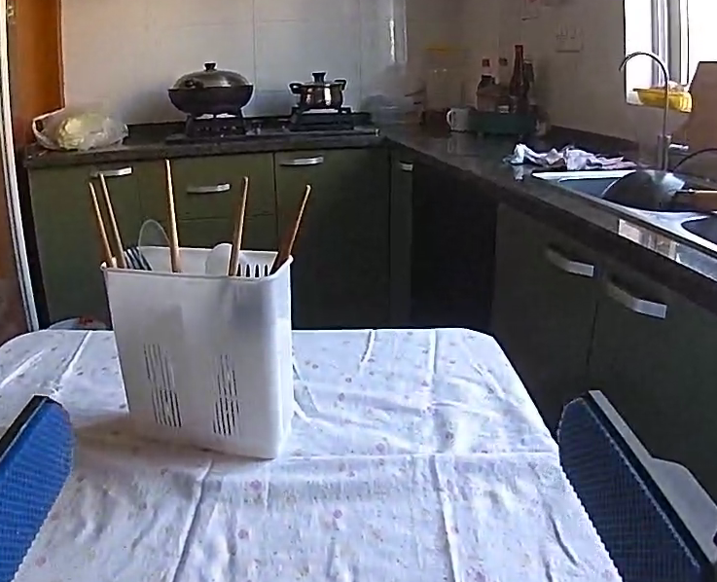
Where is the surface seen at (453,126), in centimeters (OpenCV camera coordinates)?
(35.9, -60.5, 215.1)

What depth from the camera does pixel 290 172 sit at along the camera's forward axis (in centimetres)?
199.5

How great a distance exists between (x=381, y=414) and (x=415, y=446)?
0.196 feet

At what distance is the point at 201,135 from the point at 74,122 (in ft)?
1.52

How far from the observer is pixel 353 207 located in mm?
2085

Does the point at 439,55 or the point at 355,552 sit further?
the point at 439,55

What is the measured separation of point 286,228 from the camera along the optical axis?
6.775 feet

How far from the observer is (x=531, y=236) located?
1.07 m

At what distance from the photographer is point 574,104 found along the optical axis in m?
1.80

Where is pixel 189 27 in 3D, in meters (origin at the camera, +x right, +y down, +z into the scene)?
(-0.693, -1.086, 2.246)

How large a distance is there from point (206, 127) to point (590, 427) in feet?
7.18

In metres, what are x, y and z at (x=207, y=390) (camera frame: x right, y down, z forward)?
(-0.115, 0.078, 0.451)

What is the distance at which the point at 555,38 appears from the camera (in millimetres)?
1821

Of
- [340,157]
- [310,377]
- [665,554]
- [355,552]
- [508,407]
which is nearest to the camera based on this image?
[665,554]

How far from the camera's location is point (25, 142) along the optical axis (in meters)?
1.85

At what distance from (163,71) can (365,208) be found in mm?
1050

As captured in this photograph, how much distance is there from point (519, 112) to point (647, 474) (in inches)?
80.57

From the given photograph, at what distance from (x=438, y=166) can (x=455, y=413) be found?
3.551 ft

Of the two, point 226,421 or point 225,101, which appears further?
point 225,101

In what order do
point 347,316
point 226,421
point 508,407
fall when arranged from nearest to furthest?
1. point 226,421
2. point 508,407
3. point 347,316

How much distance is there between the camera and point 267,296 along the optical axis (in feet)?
1.36

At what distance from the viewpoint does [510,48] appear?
2.09 metres

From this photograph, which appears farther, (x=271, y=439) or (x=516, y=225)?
(x=516, y=225)
